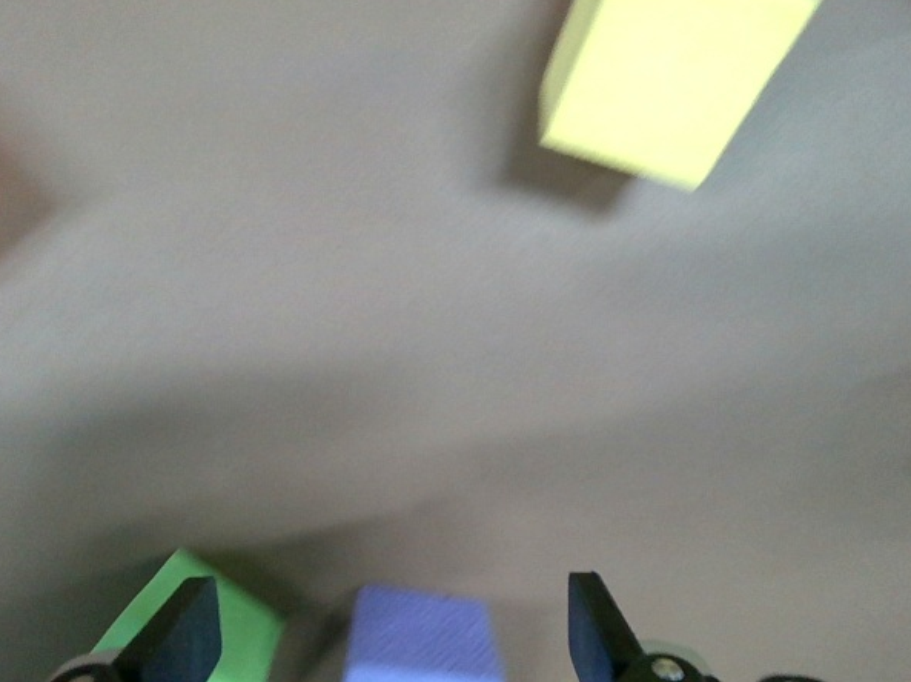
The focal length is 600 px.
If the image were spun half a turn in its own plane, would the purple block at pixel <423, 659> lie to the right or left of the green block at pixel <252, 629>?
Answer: left
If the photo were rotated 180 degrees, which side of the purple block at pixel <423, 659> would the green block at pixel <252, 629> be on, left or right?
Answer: right
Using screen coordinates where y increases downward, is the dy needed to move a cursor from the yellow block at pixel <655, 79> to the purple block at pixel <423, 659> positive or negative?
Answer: positive
